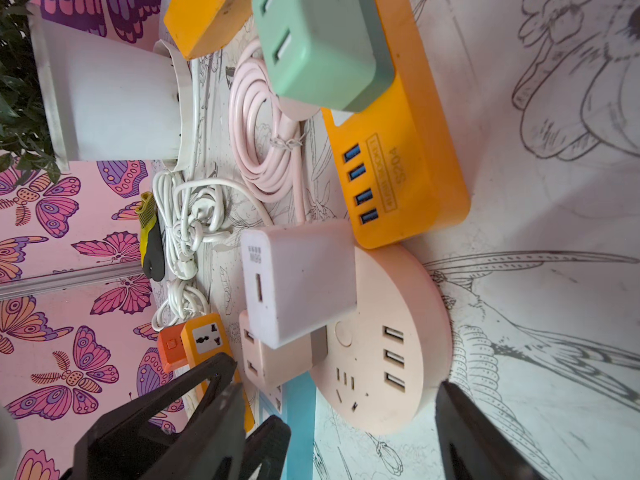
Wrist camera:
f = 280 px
the white charger near (298, 260) offset above or below gripper aim (wrist camera): up by 0.025 m
lateral correction for the white charger near (298, 260): left by 0.019 m
alignment offset from the gripper axis to the yellow power strip near (400, 176): right by 0.026 m, up by 0.057 m
end effector approach distance the yellow power strip near (400, 176): 0.060 m
